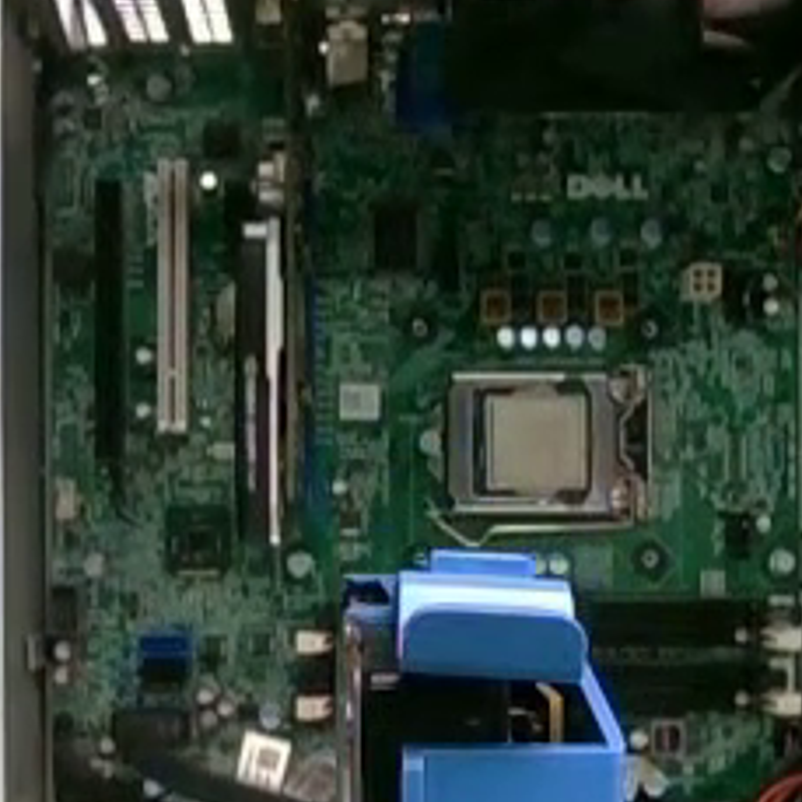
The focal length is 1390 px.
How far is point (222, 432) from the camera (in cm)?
44.5
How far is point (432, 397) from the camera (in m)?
0.448
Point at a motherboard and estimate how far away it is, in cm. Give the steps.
Location: (372, 327)
Endpoints: (50, 415), (800, 415)
Size in the image = 800 - 50 = 750 px
Real size ~ 24.3 cm
Depth = focal length * real size / size in the image = 1390 * 24.3 / 750 = 45.0 cm
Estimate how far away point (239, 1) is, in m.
0.397
